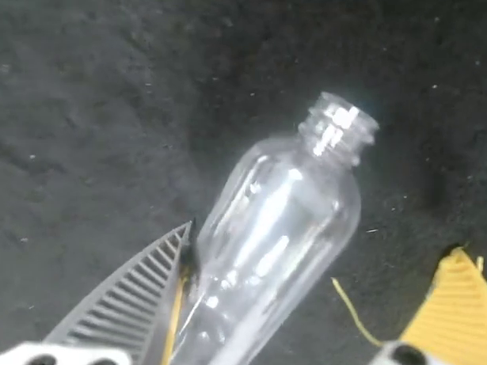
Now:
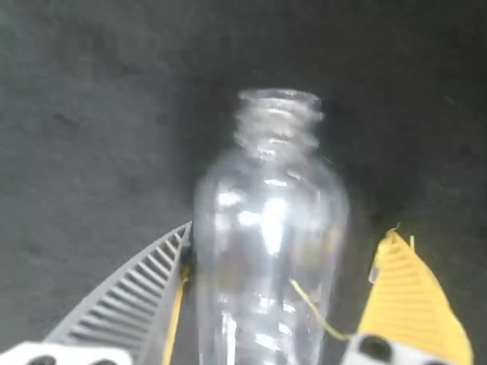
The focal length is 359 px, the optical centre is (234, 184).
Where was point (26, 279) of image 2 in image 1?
hidden
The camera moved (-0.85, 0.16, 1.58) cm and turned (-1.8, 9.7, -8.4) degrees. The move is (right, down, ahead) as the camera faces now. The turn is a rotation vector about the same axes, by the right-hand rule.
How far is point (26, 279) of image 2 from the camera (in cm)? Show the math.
Same point in image 1: hidden, so can't triangulate
Estimated depth ≈ 16.1 cm
